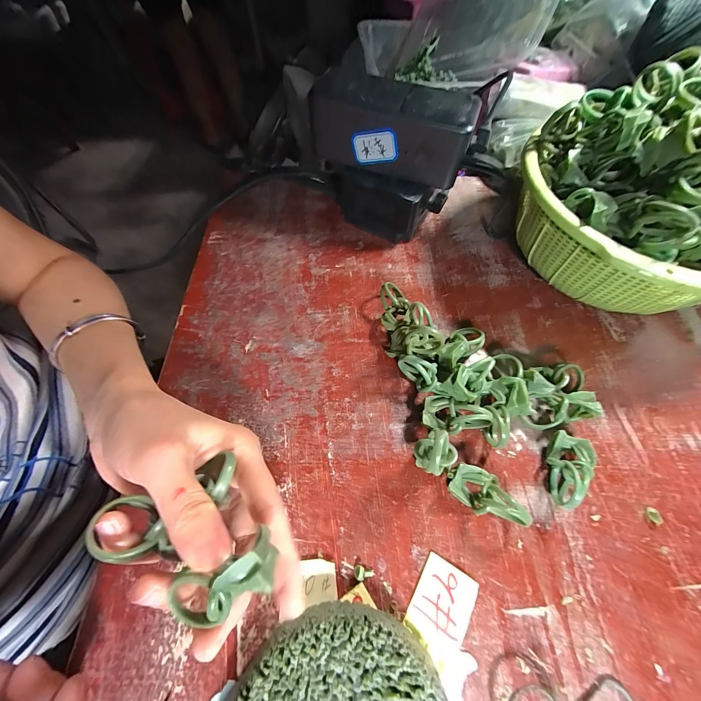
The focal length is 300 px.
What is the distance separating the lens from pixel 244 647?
0.510ft

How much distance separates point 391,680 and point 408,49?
759 mm

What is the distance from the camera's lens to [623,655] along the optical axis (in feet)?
0.518

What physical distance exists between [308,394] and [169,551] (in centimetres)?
11.6

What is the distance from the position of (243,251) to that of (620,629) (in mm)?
371

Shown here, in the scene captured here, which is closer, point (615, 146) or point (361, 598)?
point (361, 598)

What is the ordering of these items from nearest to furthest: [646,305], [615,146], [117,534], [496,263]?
[117,534] → [615,146] → [646,305] → [496,263]

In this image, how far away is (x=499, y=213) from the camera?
309 millimetres

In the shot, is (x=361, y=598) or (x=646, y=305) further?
(x=646, y=305)

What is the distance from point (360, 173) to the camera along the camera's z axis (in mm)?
262

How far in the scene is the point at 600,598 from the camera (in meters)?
0.168

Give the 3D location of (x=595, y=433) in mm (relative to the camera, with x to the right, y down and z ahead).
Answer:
(175, 59, 212)

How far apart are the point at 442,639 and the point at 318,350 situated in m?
0.188

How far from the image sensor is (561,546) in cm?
18.0

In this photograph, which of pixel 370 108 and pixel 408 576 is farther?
pixel 370 108

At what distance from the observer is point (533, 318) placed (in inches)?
10.11

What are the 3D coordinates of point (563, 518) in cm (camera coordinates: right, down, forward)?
(13.4, 10.6, 18.7)

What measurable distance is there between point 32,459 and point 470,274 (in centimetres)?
37.4

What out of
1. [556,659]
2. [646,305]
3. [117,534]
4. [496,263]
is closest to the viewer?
[117,534]

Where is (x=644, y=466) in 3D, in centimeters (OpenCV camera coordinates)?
(20.1, 8.0, 20.3)

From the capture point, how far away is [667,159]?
18.2 centimetres

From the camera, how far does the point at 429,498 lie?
0.190m

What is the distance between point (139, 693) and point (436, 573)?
0.161 meters
